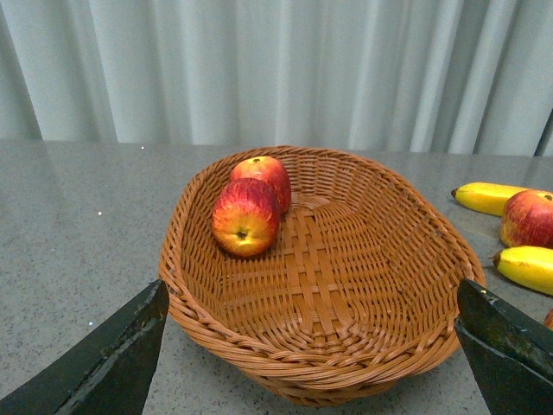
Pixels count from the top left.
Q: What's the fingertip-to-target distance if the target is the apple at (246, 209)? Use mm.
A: 213 millimetres
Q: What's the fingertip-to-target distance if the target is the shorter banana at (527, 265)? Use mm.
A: 314 millimetres
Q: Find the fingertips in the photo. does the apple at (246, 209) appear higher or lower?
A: higher
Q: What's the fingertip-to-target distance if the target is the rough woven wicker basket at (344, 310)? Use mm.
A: 194 millimetres
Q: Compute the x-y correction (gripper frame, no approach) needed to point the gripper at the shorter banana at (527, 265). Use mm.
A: 226 millimetres to the right / 133 millimetres down
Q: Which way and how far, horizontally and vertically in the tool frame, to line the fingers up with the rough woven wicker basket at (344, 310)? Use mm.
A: 47 millimetres to the right / 140 millimetres down
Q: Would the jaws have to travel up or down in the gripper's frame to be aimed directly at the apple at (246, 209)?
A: down
